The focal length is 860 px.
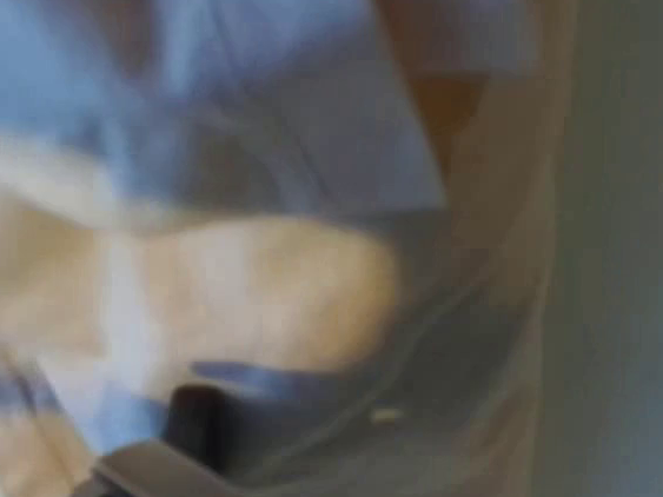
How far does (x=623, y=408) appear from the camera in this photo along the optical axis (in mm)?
213

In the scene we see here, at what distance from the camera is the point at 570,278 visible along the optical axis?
7.75 inches

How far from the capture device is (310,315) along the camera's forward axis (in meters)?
0.132

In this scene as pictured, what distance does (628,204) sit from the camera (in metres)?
0.189

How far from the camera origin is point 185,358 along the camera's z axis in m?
0.141

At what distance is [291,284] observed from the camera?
0.434ft

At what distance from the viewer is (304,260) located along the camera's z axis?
13.1 cm

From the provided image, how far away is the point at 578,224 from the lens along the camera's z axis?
0.627 feet

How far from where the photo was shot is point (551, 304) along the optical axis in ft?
0.654
